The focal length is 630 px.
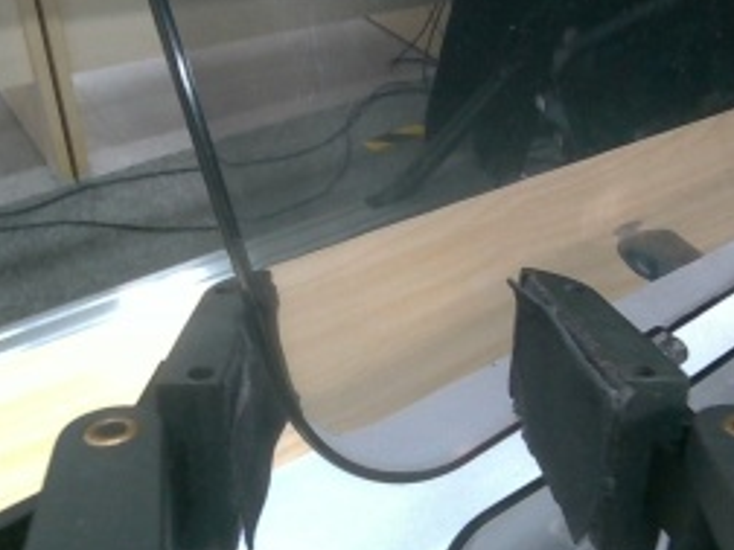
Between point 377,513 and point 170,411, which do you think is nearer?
point 170,411

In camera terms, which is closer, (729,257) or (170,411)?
(170,411)

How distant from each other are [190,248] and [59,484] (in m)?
1.232

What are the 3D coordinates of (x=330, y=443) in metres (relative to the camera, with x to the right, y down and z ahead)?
(-0.006, 0.026, 0.097)

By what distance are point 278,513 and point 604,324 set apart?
13.4 centimetres

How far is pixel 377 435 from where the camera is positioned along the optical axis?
0.329ft

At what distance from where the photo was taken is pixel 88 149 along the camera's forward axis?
141.8 cm

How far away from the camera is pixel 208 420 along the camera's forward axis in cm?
6.8

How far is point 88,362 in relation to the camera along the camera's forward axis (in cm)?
24.2

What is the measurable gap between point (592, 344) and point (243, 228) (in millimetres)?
51

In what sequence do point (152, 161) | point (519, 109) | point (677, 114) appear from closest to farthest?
1. point (519, 109)
2. point (677, 114)
3. point (152, 161)

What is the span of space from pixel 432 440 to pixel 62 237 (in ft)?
4.130

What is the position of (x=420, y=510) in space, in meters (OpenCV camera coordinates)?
(0.016, 0.073, 0.195)

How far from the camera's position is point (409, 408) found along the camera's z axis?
105 millimetres

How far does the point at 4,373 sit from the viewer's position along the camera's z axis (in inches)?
9.25

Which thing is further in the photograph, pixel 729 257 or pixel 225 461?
pixel 729 257

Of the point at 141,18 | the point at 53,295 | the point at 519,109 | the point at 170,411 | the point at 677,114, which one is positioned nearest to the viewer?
the point at 170,411

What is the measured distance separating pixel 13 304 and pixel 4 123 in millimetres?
580

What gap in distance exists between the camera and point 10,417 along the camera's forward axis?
22.0 cm

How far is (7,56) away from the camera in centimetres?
108.4

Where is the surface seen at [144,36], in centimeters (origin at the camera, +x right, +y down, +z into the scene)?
(-44.5, -47.6, 124.1)

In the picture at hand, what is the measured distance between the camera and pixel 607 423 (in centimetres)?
7.3
